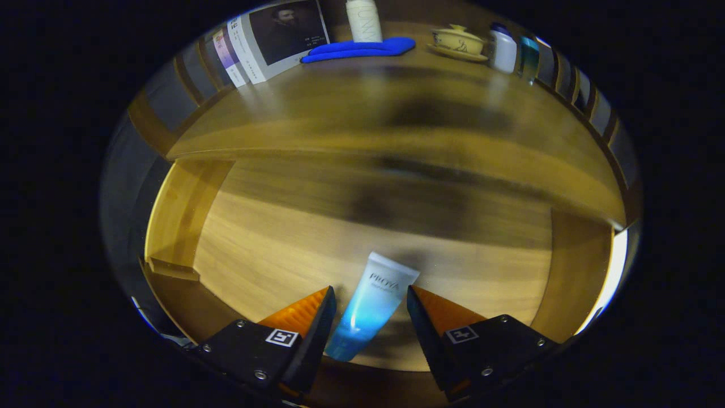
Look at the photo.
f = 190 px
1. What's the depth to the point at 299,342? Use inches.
2.5 inches
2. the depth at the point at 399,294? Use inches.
5.9 inches
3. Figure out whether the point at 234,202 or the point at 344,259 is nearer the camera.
the point at 344,259
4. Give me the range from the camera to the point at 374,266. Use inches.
6.4 inches
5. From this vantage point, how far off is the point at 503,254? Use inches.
6.3 inches
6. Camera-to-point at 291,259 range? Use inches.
7.2 inches
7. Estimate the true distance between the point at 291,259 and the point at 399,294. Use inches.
4.7 inches
